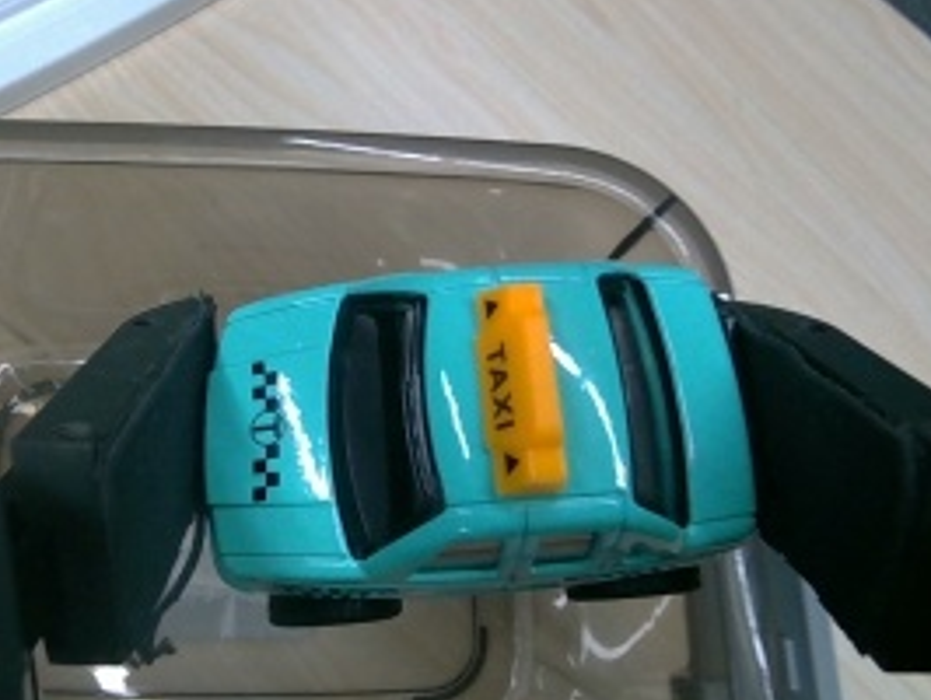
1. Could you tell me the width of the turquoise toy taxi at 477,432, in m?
Maybe 0.032m.
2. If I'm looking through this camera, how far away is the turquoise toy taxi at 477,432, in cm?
Looks like 7.1cm.
